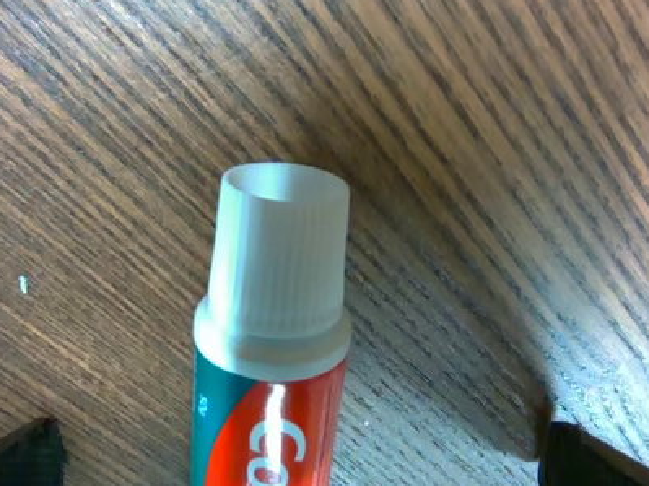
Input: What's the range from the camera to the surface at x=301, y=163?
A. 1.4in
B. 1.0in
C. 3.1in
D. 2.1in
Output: C. 3.1in
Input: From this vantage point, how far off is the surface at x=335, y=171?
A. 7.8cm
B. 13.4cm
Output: A. 7.8cm
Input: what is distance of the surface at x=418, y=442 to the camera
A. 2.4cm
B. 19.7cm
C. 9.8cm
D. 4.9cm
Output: C. 9.8cm
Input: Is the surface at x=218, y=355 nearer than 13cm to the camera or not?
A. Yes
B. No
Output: A. Yes
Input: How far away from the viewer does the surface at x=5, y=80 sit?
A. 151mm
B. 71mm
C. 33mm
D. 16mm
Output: B. 71mm
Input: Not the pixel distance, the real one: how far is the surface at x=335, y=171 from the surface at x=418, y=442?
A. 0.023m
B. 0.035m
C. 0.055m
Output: C. 0.055m
